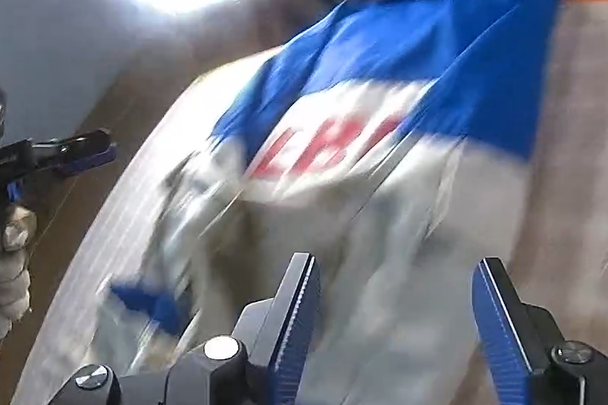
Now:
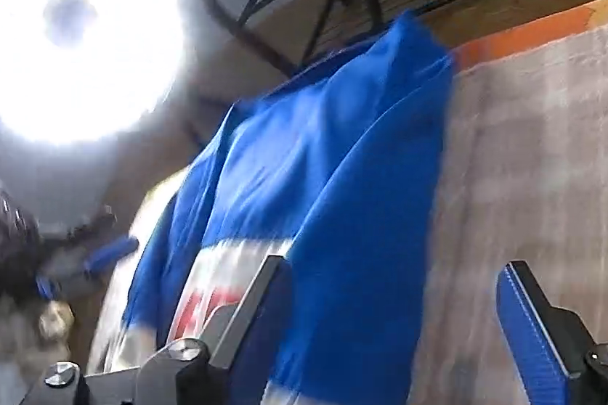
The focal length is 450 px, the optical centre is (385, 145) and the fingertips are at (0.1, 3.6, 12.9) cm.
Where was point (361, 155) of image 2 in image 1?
[488, 42]
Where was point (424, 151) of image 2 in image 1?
[536, 54]
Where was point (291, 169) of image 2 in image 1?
[419, 40]
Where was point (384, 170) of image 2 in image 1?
[507, 57]
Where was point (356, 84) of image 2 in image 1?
out of view
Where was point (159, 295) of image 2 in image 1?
[250, 126]
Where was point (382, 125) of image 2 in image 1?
[506, 24]
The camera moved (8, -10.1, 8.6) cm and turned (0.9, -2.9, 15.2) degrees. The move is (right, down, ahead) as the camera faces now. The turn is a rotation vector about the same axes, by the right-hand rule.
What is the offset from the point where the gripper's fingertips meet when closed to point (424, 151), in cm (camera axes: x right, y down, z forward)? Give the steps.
In image 1: (536, 54)
Lens distortion: too large to triangulate
Depth by eye ~ 20.2 cm
Right of the camera = (x - centre x) * depth / focal length = (424 - 385) * 20.2 / 450 = 1.8 cm
Down from the camera = (y - centre y) * depth / focal length = (151 - 145) * 20.2 / 450 = 0.3 cm
From the fingertips = (right, down, depth) - fingertips = (1.8, 0.3, 20.2) - (0.1, 3.6, 12.9) = (1.7, -3.3, 7.3) cm
Between the fingers? no
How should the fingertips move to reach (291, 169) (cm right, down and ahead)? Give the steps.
In image 1: (419, 40)
Lens distortion: small
With the camera's turn undone = (419, 40) rotated by (-0.9, 2.9, -15.2) degrees = (414, 39)
Shift in y = 39 - 169 = -130 px
Pixels from centre = 39 - 145 = -106 px
Depth = (focal length * move down - pixels from centre * move ahead) / shift = (450 * (-10.1) - (-106) * 8.6) / (-130) = (-4545 - (-911.6)) / (-130) = -3633.4 / (-130) = 27.9 cm
Right of the camera = (x - centre x) * depth / focal length = (291 - 385) * 27.9 / 450 = -5.8 cm
Down from the camera = (y - centre y) * depth / focal length = (169 - 145) * 27.9 / 450 = 1.5 cm
From the fingertips = (right, down, depth) - fingertips = (-5.8, 1.5, 27.9) - (0.1, 3.6, 12.9) = (-5.9, -2.1, 15.0) cm
Between the fingers? no
